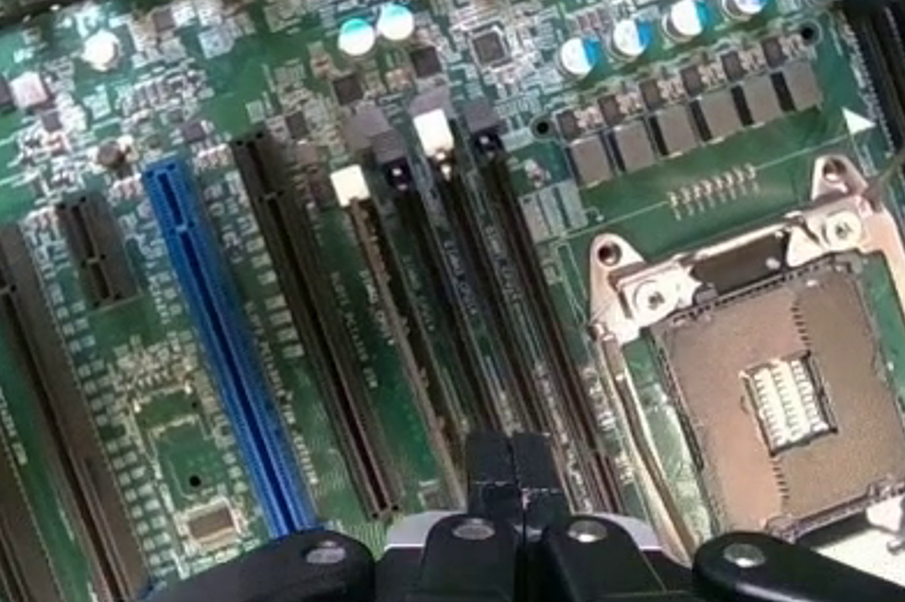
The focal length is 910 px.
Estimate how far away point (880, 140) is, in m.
0.214
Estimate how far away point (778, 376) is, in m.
0.212
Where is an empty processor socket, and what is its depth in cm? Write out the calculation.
Location: (790, 390)
Edges: (752, 289), (827, 523)
Span in the image = sqrt((827 - 752)^2 + (523 - 289)^2) = 246 px
Actual span ≈ 5.7 cm
Distance = focal length * actual span / span in the image = 910 * 5.7 / 246 = 21.1 cm
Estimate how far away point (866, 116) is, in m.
0.213
